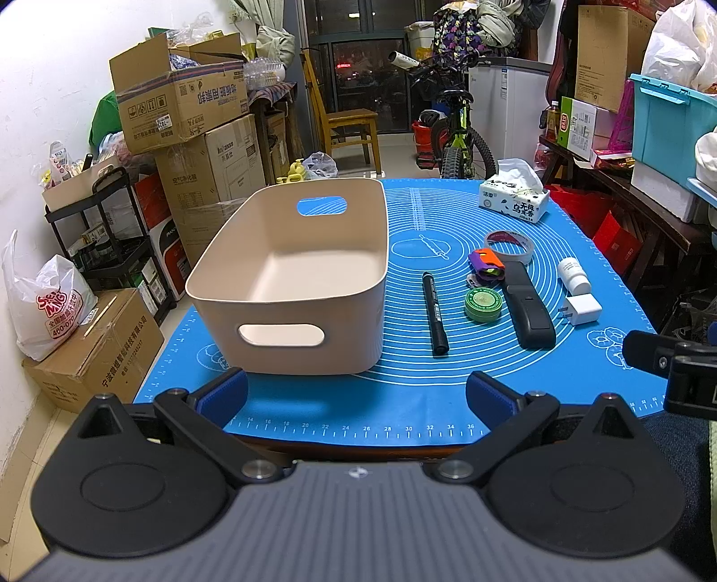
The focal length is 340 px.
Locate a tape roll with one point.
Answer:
(508,246)

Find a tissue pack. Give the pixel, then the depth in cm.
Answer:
(512, 202), 61.2 cm

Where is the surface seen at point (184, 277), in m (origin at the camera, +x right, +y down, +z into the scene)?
(-0.762, -0.064, 1.303)

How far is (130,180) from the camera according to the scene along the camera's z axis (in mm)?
926

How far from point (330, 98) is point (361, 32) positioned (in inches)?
30.92

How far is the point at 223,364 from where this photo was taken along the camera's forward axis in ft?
1.24

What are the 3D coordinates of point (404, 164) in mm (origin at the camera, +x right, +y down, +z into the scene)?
(342, -1002, 2467)

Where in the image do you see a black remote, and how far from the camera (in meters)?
[529,309], 0.385 meters

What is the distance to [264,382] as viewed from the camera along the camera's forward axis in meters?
0.35

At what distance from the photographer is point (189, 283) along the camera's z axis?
310mm

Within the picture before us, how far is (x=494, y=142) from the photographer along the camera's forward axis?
1.61 meters

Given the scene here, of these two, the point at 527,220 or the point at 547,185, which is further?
the point at 547,185

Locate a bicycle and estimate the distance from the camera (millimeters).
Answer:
(453, 134), 1161 millimeters

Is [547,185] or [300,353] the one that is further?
[547,185]

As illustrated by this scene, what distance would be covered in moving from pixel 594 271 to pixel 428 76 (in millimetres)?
1279

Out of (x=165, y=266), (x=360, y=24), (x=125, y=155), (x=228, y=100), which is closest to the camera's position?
(x=125, y=155)

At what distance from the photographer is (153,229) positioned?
3.579ft

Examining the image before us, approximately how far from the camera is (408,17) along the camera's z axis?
2434mm

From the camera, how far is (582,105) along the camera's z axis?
90.1 centimetres

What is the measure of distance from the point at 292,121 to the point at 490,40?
1388 millimetres

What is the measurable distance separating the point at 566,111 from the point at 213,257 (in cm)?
137.6

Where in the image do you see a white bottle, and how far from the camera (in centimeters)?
[573, 271], 41.4 centimeters

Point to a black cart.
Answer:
(103,236)
